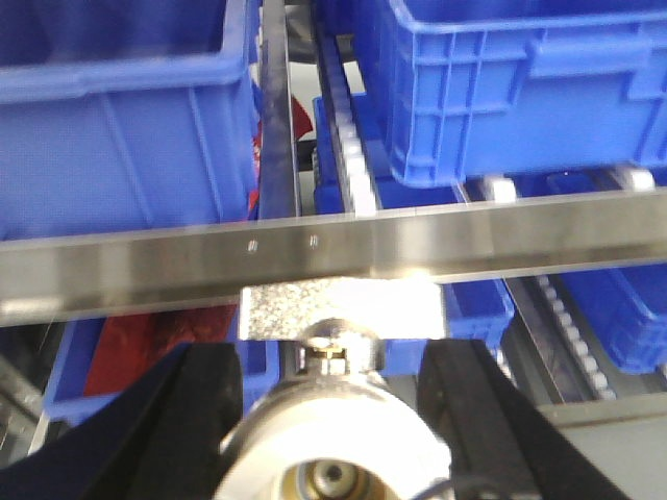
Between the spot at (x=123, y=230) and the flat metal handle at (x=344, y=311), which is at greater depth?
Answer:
The spot at (x=123, y=230) lies farther out.
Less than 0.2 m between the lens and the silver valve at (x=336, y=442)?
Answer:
Yes.
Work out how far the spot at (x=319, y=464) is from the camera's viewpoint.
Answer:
Maybe 10.8 cm.
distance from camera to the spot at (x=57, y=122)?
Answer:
40.5 cm from the camera.
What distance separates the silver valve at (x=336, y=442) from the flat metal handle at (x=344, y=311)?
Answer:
Approximately 3.6 cm.
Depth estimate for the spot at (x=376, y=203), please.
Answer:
Close to 52.8 cm.
